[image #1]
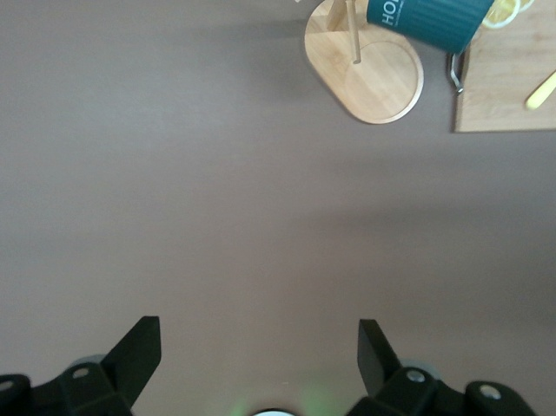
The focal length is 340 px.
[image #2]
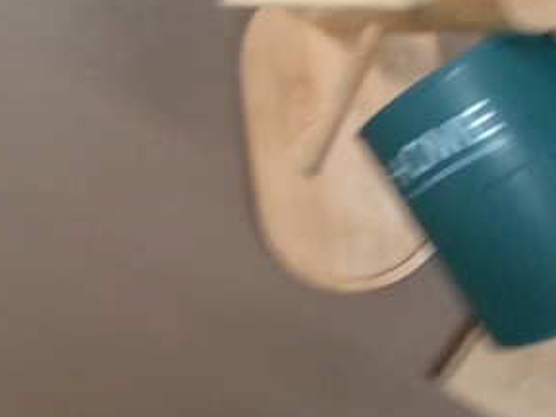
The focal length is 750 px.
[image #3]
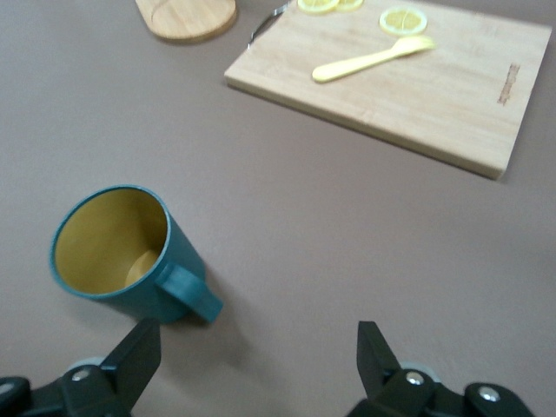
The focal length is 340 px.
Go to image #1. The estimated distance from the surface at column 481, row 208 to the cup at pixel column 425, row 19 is 42.6 centimetres.
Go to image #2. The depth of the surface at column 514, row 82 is 23.3 centimetres.
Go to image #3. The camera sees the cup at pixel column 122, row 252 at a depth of 29.0 centimetres.
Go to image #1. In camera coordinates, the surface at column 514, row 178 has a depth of 59.2 centimetres.
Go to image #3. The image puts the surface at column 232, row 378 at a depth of 25.9 centimetres.
